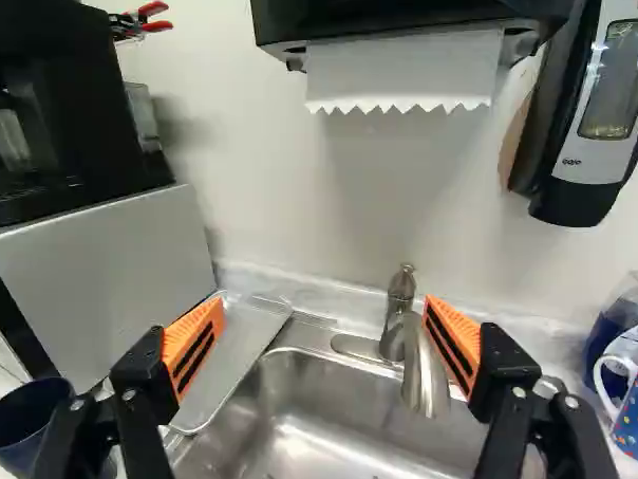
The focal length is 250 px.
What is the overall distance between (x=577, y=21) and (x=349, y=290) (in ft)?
1.693

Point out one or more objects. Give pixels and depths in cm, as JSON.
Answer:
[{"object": "faucet", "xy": [423, 373], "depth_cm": 25.0}, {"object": "paper towel dispenser", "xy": [407, 12], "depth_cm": 20.8}, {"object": "metal tray", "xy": [232, 367], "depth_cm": 46.3}, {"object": "soap dispenser", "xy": [597, 107], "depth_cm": 26.7}]

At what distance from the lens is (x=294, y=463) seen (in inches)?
18.94

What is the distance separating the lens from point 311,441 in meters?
0.510

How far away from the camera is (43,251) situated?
12.55 inches

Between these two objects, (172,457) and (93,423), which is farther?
(172,457)

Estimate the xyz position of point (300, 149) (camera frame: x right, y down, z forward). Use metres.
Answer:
(-0.037, -0.178, 0.505)

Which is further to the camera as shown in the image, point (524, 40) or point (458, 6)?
point (524, 40)

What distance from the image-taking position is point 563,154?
294mm

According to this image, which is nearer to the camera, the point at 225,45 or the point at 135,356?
the point at 135,356

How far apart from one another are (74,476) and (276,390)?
1.648ft

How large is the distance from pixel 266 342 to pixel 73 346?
0.302 metres

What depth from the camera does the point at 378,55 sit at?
0.245m

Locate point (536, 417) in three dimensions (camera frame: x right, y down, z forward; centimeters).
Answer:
(8.8, 7.2, 9.4)

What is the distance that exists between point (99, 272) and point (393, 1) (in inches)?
20.03

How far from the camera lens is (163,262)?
500mm

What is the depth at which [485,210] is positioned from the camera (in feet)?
1.408

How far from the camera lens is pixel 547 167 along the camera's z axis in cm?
30.7
